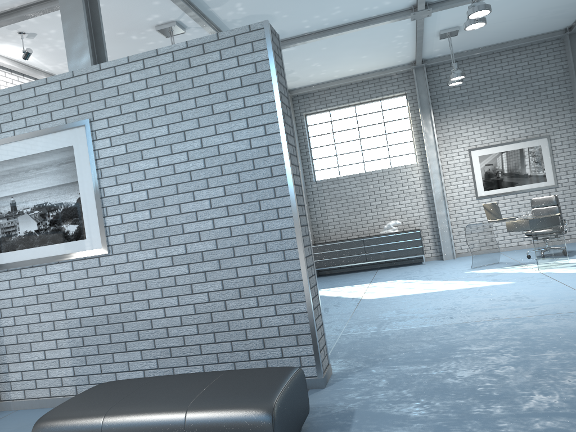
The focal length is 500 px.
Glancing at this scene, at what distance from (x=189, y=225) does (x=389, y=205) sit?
738 centimetres

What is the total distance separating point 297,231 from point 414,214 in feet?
24.1

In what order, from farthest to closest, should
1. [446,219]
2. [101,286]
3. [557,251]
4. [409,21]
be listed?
[446,219] > [409,21] > [557,251] > [101,286]

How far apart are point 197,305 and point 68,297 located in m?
1.05

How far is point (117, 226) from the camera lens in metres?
3.67

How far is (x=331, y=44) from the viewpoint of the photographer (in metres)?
8.29

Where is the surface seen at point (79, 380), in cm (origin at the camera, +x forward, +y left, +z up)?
(377, 158, -124)

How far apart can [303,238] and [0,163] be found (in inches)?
97.1

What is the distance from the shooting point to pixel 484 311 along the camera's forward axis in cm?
486

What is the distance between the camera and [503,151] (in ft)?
32.1

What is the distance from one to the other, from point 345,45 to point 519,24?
10.2 feet

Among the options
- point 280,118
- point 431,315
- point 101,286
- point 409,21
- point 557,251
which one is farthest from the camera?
point 409,21

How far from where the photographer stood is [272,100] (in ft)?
11.1

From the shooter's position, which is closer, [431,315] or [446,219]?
[431,315]

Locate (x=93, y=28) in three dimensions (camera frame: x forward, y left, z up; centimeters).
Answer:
(398, 155, 149)

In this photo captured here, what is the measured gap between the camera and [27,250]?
3.85 meters

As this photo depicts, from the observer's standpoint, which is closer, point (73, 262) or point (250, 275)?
point (250, 275)

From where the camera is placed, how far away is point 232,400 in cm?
230

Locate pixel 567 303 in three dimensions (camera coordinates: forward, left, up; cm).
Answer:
(465, -261, -82)

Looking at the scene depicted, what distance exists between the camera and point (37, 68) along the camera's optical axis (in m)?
7.38

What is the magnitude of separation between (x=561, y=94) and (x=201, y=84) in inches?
336

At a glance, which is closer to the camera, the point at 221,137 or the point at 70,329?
the point at 221,137

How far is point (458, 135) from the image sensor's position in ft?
32.9
